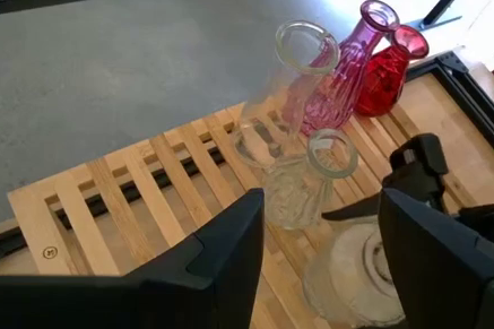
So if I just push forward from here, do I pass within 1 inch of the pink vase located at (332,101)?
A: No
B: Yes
A: No
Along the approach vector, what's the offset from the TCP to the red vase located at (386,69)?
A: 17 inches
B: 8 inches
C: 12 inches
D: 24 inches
C: 12 inches
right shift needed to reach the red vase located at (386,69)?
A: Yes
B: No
A: Yes
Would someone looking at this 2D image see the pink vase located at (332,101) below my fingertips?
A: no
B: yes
A: no
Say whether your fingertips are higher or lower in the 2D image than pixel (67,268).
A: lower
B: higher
B: higher
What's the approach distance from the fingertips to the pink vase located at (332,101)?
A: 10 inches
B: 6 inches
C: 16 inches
A: 10 inches
